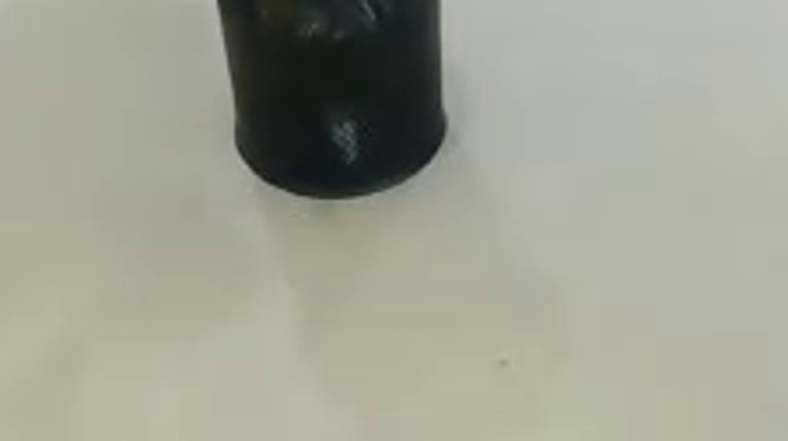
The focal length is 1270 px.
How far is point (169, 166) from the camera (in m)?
0.462
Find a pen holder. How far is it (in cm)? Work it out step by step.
Pixel: (334, 50)
Edges: (223, 24), (437, 21)
Apparent size = √((437 − 223)² + (24 − 21)²) = 214 px
Real size ≈ 7.1 cm
Depth = focal length × real size / apparent size = 1270 × 7.1 / 214 = 42.1 cm
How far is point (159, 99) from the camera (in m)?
0.487
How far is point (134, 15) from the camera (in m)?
0.523
